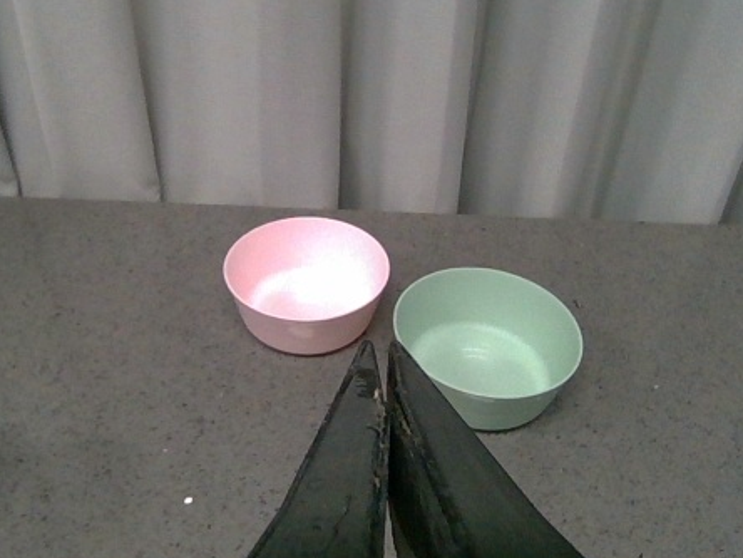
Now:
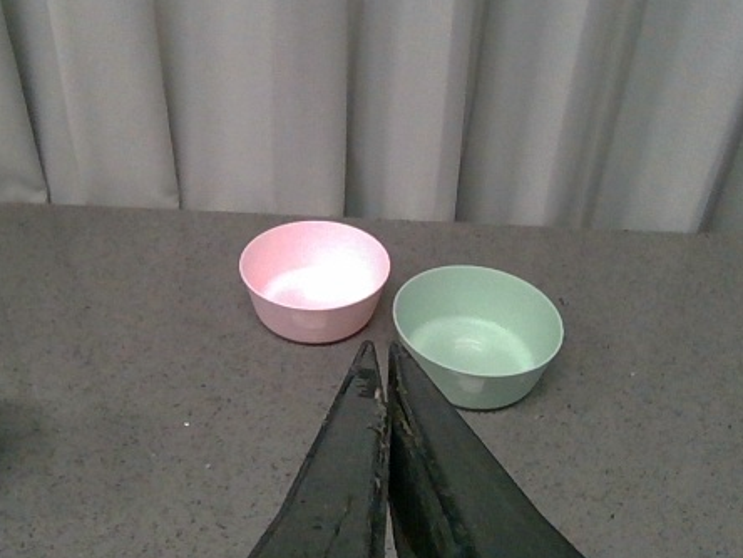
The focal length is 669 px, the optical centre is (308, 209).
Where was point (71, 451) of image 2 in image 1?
[35, 484]
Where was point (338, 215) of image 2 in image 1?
[332, 207]
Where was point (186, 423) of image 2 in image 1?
[165, 449]
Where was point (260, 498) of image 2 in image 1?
[246, 539]
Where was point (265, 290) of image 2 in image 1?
[251, 297]
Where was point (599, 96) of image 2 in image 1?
[615, 78]
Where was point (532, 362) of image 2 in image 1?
[548, 378]
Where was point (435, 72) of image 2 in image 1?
[438, 53]
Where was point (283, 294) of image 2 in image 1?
[272, 299]
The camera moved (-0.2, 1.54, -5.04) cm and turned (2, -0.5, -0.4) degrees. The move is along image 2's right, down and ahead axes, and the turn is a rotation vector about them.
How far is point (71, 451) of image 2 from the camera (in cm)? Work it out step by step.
Same point in image 1: (35, 484)
Lens distortion: small
Corrected for the turn = (35, 484) rotated by (-2, 0.5, 0.4) degrees = (36, 509)
Shift in y = 509 - 451 = 58 px
Pixels from centre = 509 - 209 = 300 px
Depth = (focal length * move down - pixels from centre * move ahead) / shift = (669 * 1.54 - 300 * (-5.04)) / 58 = (1030.26 - (-1512)) / 58 = 2542.26 / 58 = 43.8 cm
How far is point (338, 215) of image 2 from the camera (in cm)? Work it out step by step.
Same point in image 1: (332, 207)
Lens distortion: small
Corrected for the turn = (332, 207) rotated by (-2, 0.5, 0.4) degrees = (338, 231)
Shift in y = 231 - 215 = 16 px
Pixels from centre = 231 - 209 = 22 px
Depth = (focal length * move down - pixels from centre * move ahead) / shift = (669 * 1.54 - 22 * (-5.04)) / 16 = (1030.26 - (-110.88)) / 16 = 1141.14 / 16 = 71.3 cm
